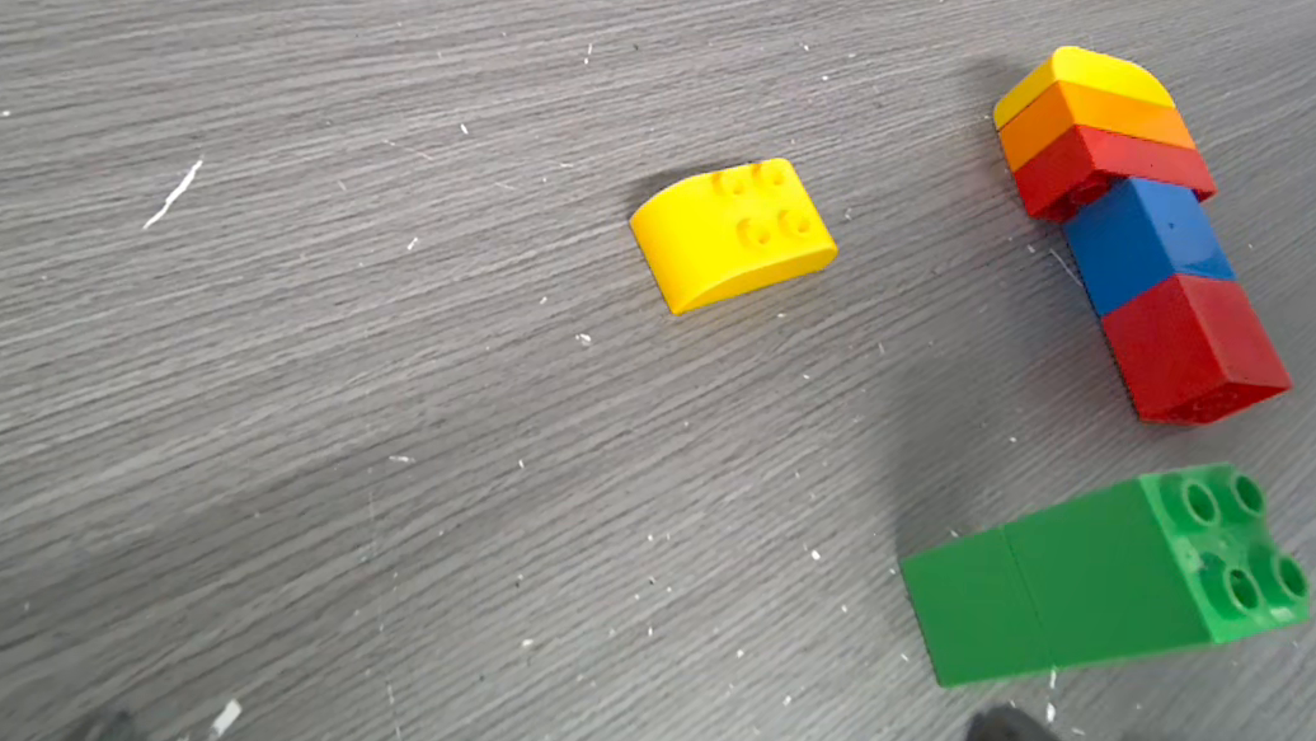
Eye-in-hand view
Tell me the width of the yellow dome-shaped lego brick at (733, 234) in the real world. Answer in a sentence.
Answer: Side to side, the width of the yellow dome-shaped lego brick at (733, 234) is about 3.4 cm.
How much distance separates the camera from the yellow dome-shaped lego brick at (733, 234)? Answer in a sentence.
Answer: The distance from the camera to the yellow dome-shaped lego brick at (733, 234) is 24.8 cm.
